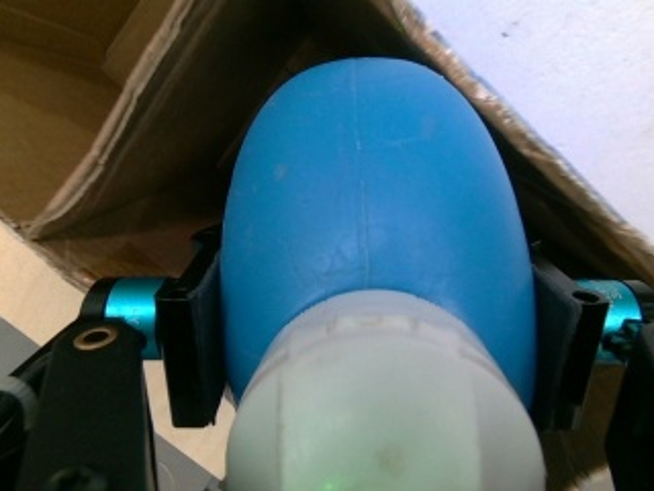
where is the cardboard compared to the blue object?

the cardboard is behind and around the blue object.

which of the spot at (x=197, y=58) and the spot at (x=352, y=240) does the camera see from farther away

spot at (x=197, y=58)

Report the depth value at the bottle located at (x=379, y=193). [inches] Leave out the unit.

3.2

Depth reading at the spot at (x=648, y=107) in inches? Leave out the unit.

9.4

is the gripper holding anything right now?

yes, it's holding a blue bottle-like object with a whitish top.

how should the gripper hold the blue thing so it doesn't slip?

firmly by both sides

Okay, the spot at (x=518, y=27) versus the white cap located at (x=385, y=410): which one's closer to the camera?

white cap located at (x=385, y=410)

